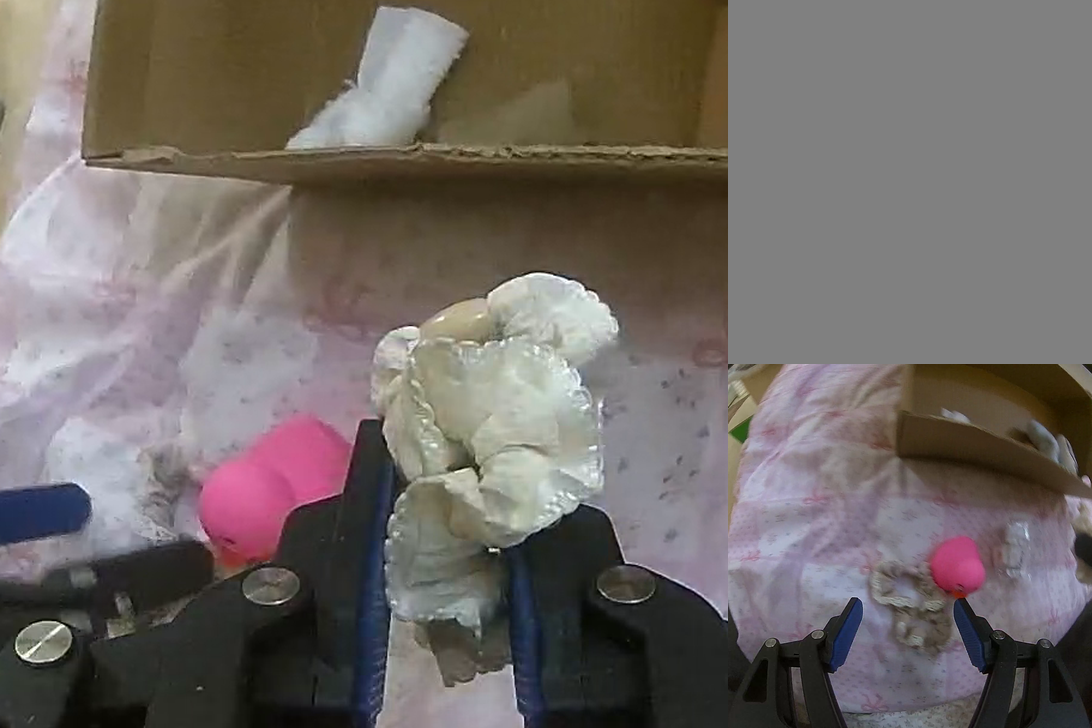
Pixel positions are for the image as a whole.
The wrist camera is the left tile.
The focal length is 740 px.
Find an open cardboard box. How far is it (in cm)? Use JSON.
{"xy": [696, 161], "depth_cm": 12.8}
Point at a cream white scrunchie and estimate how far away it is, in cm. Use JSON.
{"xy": [498, 424], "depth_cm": 9.4}
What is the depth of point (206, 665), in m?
0.063
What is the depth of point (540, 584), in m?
0.078
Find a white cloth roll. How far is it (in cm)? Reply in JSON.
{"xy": [396, 77], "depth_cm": 24.9}
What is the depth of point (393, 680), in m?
0.178
